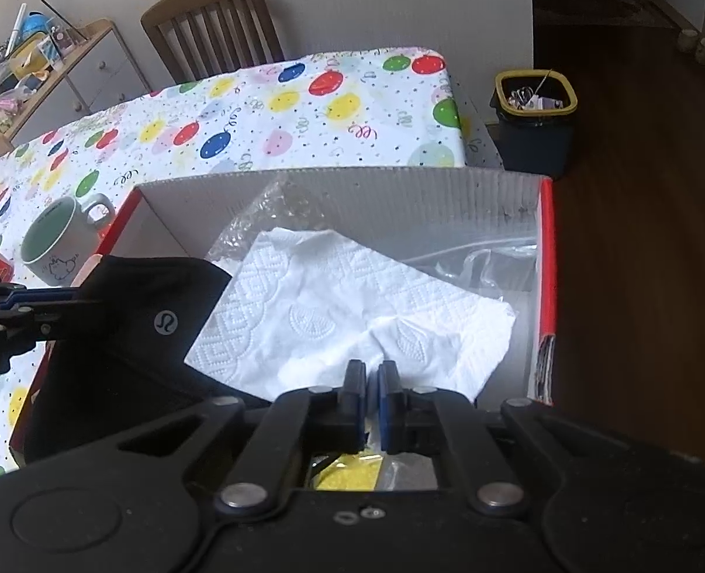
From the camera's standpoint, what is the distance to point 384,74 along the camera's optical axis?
0.479 meters

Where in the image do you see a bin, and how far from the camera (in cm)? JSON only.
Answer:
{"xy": [536, 121], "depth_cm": 109.1}

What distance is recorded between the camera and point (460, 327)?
0.516 feet

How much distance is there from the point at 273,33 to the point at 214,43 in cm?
24.8

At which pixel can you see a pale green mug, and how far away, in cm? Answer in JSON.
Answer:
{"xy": [62, 244], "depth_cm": 35.4}

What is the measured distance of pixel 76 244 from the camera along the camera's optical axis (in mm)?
368

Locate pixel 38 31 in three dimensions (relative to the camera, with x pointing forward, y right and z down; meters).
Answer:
(0.924, -1.012, -0.784)

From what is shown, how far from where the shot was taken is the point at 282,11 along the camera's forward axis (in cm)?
110.1

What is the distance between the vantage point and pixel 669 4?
168.8 centimetres

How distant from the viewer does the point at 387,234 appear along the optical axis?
27.1 centimetres

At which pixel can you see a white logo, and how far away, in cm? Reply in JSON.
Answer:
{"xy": [166, 323], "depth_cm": 19.8}

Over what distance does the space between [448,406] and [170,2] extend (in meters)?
1.407

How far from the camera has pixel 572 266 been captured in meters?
1.090

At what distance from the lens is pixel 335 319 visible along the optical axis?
16.7cm

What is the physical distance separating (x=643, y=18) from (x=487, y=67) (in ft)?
5.296

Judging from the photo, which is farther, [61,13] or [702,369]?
[61,13]

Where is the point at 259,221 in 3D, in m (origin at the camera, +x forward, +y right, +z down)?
(0.245, -0.054, -0.037)

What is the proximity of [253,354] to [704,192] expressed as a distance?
157.0 cm

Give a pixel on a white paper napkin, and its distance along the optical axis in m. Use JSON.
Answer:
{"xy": [349, 314], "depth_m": 0.168}

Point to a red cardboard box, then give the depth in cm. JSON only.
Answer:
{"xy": [546, 279], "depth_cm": 16.5}

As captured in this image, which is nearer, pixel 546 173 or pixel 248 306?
pixel 248 306

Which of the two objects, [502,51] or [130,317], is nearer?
[130,317]
